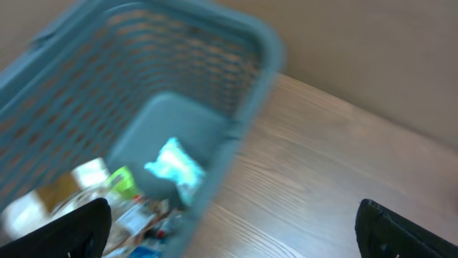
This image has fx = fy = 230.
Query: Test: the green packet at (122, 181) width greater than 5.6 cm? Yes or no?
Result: No
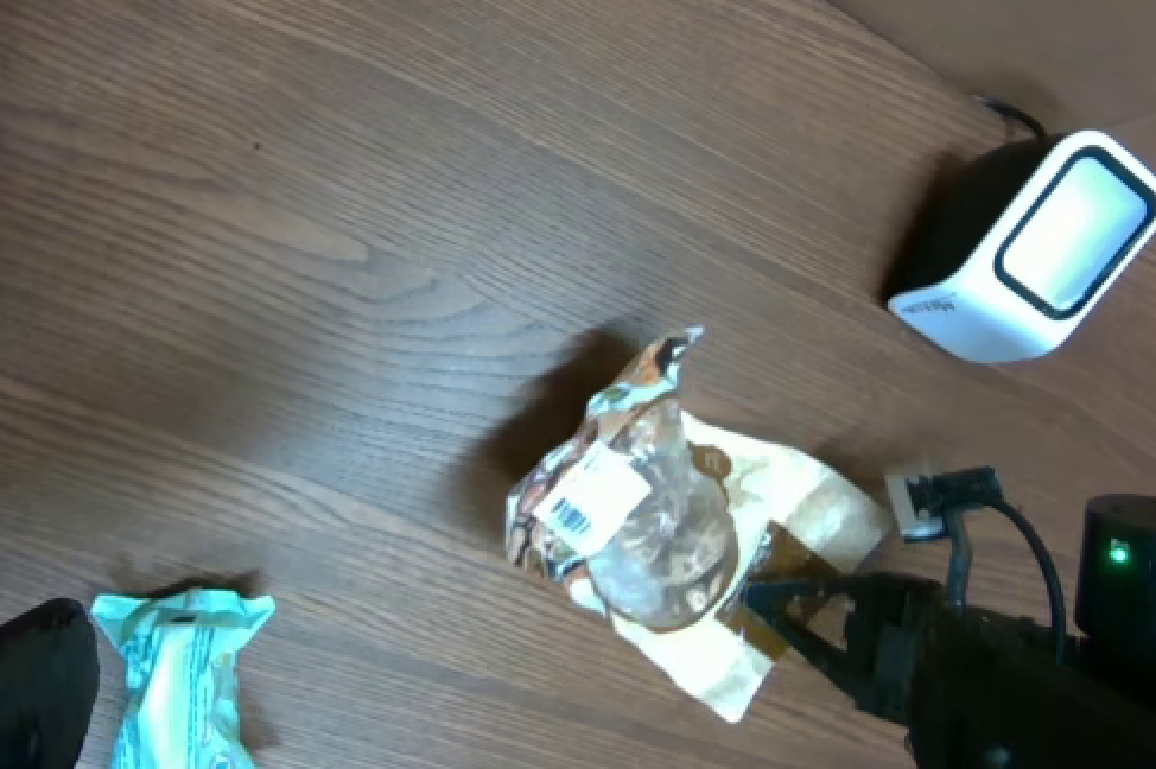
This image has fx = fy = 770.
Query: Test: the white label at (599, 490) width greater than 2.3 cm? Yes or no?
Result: Yes
